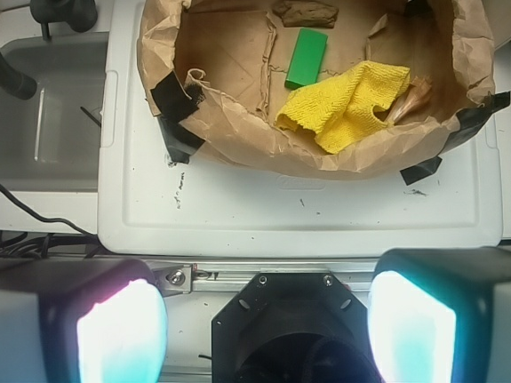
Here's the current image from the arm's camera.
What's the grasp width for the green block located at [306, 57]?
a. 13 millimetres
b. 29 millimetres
b
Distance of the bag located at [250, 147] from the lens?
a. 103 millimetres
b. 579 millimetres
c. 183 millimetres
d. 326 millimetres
c
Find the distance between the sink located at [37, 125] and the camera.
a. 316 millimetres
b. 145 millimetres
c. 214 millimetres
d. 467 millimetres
a
